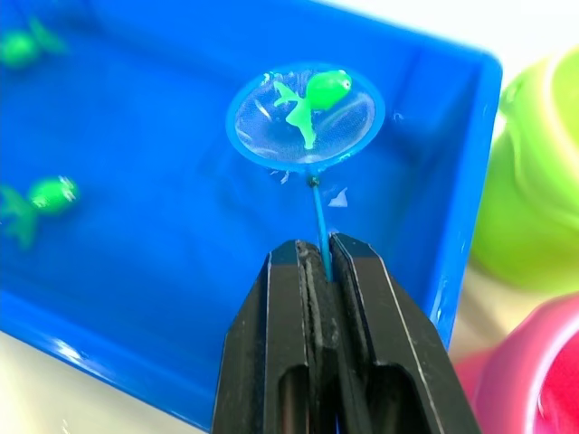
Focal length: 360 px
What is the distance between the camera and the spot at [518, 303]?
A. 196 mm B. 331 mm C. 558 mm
A.
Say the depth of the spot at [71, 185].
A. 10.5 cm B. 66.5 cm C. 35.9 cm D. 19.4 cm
D.
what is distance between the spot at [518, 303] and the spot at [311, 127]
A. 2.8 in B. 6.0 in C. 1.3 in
B.
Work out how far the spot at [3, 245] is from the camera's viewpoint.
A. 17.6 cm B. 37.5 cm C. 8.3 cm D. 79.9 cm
A.
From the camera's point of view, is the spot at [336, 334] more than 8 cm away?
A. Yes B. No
B.
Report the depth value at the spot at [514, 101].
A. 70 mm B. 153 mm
B.
